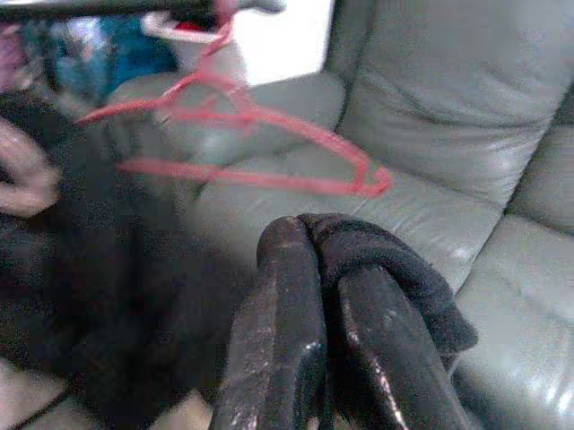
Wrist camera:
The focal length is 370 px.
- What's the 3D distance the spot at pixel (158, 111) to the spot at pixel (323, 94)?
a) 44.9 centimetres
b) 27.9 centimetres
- a
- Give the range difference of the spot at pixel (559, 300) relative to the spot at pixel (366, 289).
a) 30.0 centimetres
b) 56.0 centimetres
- b
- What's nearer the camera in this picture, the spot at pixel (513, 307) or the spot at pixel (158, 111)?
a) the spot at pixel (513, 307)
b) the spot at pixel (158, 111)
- a
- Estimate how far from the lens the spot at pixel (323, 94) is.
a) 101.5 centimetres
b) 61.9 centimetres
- a
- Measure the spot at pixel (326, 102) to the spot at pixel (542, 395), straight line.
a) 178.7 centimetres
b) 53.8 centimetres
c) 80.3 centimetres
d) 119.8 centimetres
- c
